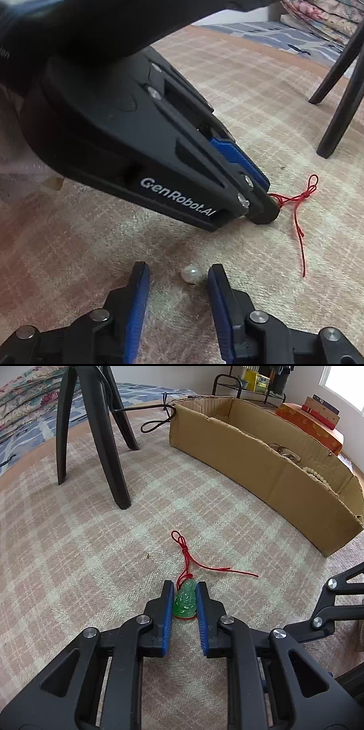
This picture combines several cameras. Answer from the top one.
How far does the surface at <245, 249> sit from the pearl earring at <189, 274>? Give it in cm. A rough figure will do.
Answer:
Straight line: 4 cm.
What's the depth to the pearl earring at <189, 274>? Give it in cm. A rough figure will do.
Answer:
About 12 cm.
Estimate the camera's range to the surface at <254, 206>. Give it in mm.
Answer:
Approximately 122 mm.
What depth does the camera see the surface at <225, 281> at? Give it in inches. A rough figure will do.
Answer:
The surface at <225, 281> sits about 4 in away.
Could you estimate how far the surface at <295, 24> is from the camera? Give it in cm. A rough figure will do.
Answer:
Approximately 82 cm.
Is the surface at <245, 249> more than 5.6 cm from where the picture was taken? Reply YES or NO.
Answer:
YES
